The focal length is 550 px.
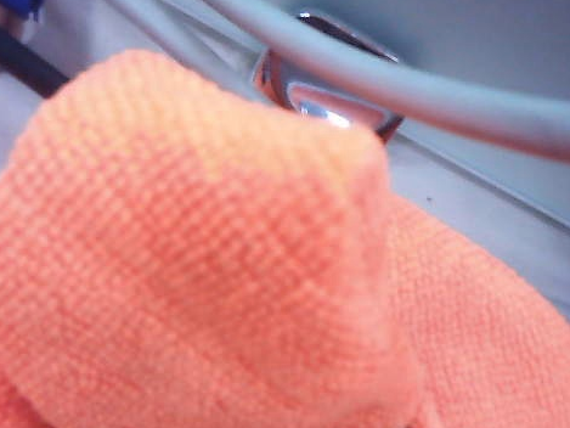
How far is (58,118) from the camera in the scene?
0.212ft

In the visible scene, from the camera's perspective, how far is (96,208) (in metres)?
0.064

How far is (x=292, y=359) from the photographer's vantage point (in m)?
0.069

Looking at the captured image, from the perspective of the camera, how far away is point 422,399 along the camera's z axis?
0.278 ft

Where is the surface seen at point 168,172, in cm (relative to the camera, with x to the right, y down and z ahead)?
(-1.4, -0.5, 6.5)

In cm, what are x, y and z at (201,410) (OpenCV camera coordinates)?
(-1.1, 2.6, 7.3)

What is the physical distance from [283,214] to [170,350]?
0.078 ft

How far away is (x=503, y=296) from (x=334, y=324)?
41mm

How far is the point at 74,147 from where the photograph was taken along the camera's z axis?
64mm

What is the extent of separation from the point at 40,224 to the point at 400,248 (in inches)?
2.29

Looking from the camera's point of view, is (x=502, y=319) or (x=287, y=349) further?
(x=502, y=319)

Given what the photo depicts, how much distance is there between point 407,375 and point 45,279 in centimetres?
5.1

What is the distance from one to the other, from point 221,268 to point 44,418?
36 mm

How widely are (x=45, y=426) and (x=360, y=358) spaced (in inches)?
1.80

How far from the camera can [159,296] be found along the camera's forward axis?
68 mm

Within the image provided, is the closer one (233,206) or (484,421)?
(233,206)

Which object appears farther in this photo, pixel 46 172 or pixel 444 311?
pixel 444 311

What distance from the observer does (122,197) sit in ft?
0.211

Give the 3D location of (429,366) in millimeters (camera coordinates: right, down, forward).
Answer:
(24, 25, 90)

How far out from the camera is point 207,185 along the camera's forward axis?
0.210 feet

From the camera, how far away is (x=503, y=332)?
9.2 centimetres
